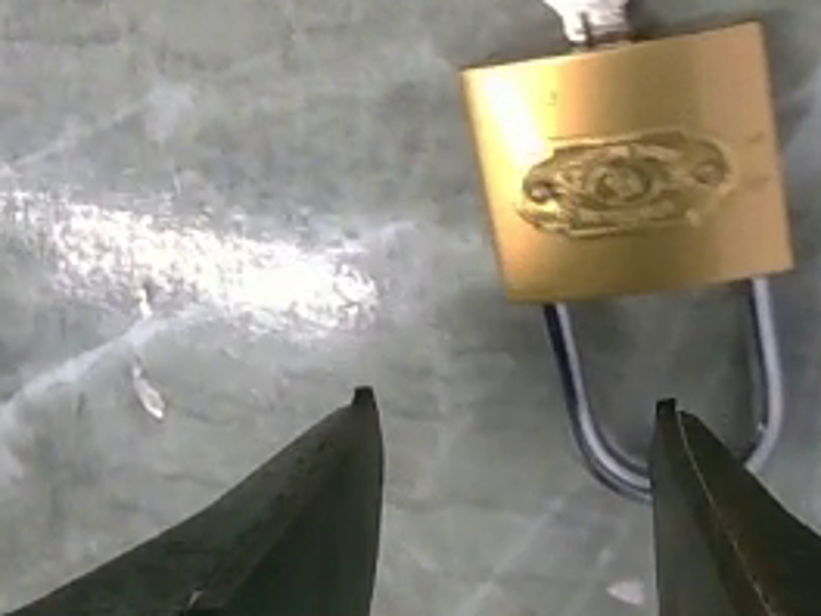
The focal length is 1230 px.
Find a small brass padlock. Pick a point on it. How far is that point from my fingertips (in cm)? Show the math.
Where the fingertips would meet: pixel (510, 434), depth ~ 14.9 cm
Small brass padlock: pixel (626, 150), depth ~ 14.6 cm
Ahead = object depth - fingertip depth = 14.6 - 14.9 = -0.3 cm
Right of the fingertips ~ 1.4 cm
Down from the fingertips ~ -3.4 cm
Total distance = sqrt(ahead**2 + right**2 + down**2) = sqrt((-0.3)**2 + 1.4**2 + (-3.4)**2) = 3.7 cm
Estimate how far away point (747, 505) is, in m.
0.108
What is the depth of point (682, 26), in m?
0.150
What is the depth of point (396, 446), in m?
0.178
